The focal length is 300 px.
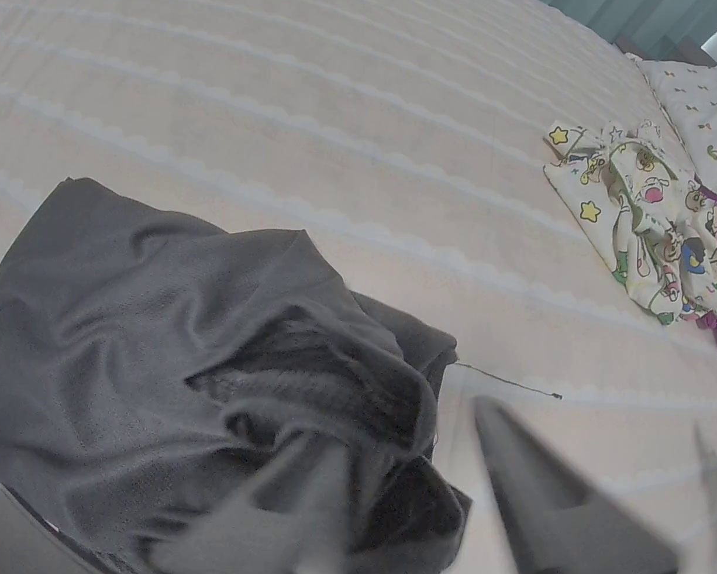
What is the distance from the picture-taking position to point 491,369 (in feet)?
0.626

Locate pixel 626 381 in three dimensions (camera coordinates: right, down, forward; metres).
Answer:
(0.235, 0.095, 0.204)

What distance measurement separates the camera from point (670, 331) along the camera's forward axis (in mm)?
233

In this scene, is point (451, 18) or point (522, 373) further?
point (451, 18)

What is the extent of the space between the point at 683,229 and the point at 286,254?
39.7 cm

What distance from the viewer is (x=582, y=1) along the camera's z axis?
696 mm

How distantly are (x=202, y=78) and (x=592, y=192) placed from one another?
399 millimetres

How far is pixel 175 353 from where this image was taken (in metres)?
0.109

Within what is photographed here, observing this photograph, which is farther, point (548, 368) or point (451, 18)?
point (451, 18)

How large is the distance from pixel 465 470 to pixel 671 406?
0.836ft

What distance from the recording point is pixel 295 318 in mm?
112

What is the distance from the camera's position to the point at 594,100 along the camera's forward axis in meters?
0.378

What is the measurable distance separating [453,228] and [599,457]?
22.3 centimetres

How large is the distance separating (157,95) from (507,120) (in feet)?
1.185

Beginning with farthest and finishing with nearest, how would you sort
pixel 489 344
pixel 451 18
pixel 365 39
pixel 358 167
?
pixel 451 18 → pixel 365 39 → pixel 358 167 → pixel 489 344

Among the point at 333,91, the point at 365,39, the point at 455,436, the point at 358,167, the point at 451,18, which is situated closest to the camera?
the point at 455,436

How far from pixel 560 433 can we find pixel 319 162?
272 mm

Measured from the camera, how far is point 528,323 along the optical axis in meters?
0.207

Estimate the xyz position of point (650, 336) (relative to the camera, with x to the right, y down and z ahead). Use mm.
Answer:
(297, 63, 225)

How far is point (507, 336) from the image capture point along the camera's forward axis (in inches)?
7.87

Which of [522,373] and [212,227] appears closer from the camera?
[212,227]

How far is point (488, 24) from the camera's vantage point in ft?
1.300

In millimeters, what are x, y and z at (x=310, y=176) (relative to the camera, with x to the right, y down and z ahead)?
(-37, -80, 215)
